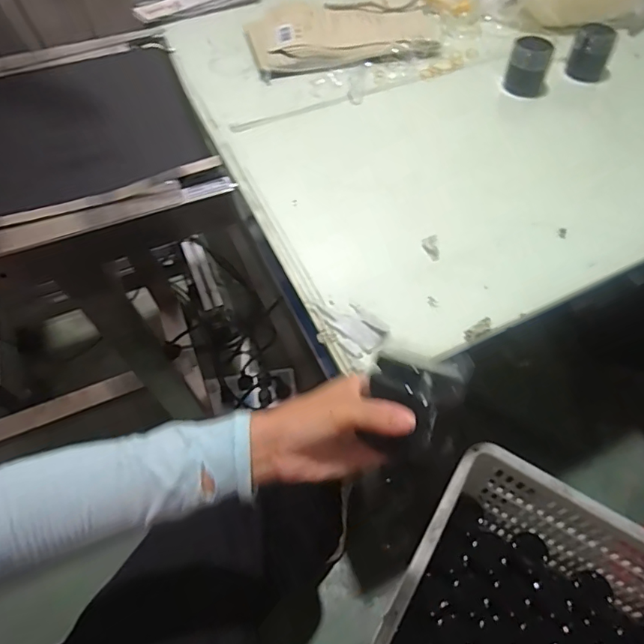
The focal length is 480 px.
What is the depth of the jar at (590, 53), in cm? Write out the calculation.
Endpoints: (600, 24), (580, 83)
Physical span: about 10.6 cm
Span in the image = sqrt((600 - 580)^2 + (83 - 24)^2) = 62 px
Depth = focal length * physical span / span in the image = 480 * 10.6 / 62 = 82.1 cm
